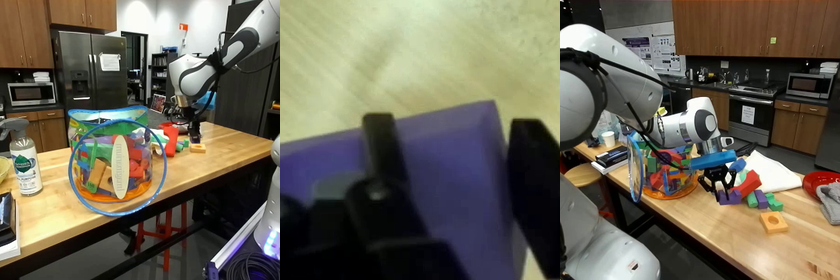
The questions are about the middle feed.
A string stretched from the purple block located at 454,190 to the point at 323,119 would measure 15 centimeters.
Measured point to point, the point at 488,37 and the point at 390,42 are 4 centimeters apart.
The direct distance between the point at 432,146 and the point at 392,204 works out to 3 centimeters.
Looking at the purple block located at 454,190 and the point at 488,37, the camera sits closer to the purple block located at 454,190.
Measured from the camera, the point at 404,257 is 10 centimeters away.
